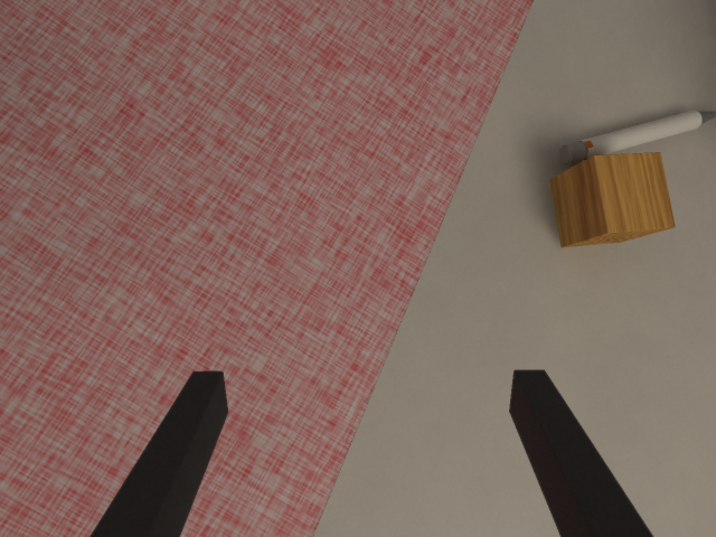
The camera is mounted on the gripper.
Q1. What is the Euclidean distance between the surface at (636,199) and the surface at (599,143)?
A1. 0.048 m

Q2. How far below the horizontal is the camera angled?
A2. 76 deg

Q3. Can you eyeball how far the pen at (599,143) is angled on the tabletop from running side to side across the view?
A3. 18 deg

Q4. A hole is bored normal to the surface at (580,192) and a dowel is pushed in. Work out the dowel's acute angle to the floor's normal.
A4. 90 deg

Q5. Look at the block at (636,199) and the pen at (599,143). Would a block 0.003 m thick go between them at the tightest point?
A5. yes

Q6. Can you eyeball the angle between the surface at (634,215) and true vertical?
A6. 90 deg

